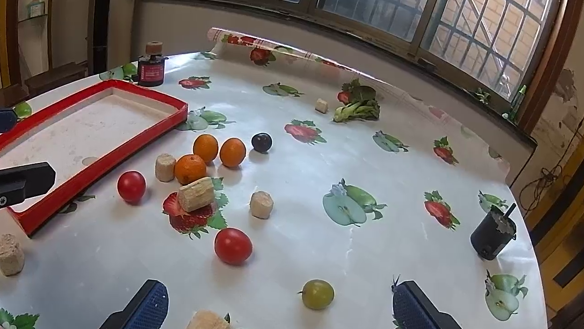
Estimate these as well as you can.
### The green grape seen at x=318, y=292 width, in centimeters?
2.8 centimeters

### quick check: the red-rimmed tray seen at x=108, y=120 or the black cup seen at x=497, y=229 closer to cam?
the black cup

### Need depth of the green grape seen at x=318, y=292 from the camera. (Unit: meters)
0.224 meters

